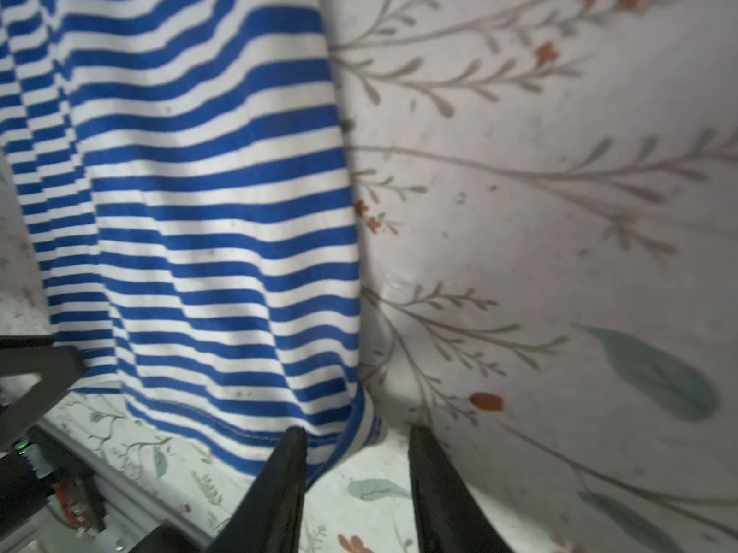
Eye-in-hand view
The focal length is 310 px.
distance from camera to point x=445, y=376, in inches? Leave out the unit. 3.5
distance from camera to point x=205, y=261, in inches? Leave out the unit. 4.0
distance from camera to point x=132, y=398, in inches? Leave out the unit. 5.9
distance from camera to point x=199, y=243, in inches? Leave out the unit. 4.0
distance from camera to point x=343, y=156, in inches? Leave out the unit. 3.2
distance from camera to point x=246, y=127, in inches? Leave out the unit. 3.2
